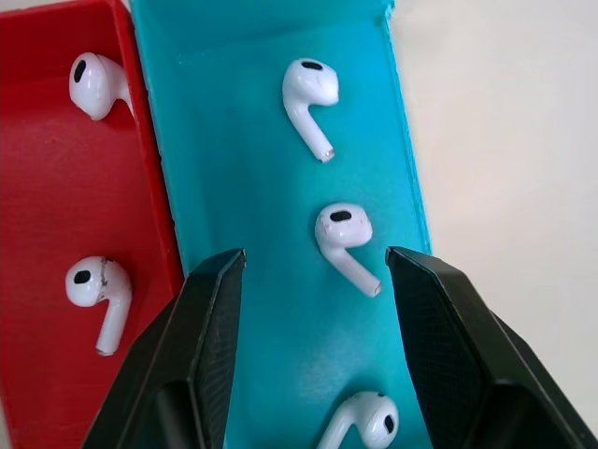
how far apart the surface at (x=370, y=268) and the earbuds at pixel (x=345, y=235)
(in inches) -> 0.8 in
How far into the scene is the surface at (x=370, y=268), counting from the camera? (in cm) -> 13.5 cm
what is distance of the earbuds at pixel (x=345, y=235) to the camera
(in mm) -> 122 mm
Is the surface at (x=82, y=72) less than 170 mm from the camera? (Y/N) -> Y
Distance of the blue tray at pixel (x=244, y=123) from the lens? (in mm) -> 135 mm
